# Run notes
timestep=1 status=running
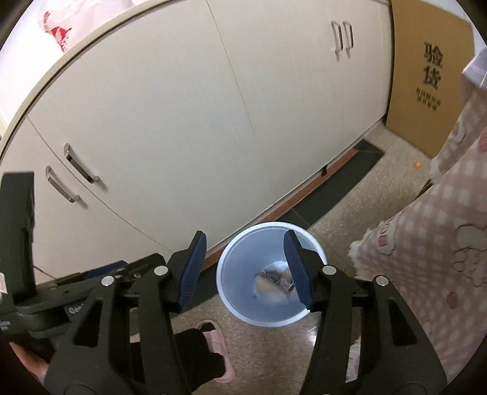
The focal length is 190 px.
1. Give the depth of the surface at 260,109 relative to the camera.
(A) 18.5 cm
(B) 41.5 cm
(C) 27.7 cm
(B)
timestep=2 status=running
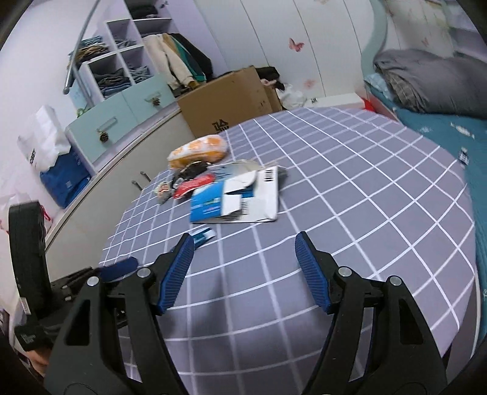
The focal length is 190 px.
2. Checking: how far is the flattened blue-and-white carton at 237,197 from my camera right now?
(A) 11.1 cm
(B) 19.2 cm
(B)
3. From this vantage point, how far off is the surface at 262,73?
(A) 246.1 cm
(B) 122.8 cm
(B)
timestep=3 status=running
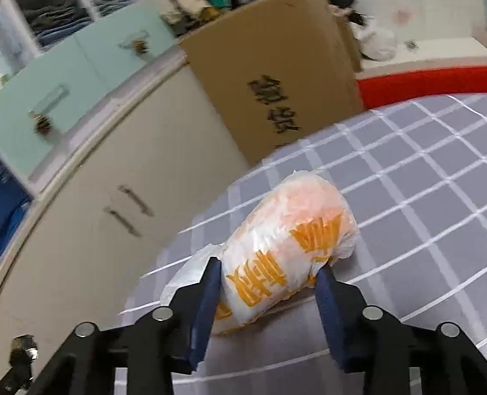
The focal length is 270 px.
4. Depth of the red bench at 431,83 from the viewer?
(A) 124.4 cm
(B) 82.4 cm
(B)
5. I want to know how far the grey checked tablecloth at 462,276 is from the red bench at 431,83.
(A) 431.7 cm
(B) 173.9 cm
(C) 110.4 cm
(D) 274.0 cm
(C)
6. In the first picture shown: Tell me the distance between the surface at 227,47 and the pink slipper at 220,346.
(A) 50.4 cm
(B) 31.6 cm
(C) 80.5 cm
(C)
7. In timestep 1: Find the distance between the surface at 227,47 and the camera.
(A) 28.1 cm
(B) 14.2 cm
(A)
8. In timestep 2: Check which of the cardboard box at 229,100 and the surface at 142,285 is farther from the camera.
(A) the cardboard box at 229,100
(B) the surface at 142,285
(A)
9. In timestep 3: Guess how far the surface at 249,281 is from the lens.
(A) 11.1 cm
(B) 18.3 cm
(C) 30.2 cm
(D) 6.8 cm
(A)
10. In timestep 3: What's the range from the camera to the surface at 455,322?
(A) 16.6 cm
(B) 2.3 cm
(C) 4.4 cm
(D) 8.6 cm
(D)
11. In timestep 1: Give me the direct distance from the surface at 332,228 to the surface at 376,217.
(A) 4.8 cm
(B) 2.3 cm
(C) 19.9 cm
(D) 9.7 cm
(C)
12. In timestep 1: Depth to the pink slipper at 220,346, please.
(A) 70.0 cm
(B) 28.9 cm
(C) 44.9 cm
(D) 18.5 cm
(C)
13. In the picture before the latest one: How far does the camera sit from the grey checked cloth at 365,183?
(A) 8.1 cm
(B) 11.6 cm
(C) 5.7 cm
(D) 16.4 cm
(D)
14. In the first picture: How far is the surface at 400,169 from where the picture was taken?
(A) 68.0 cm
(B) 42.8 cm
(A)
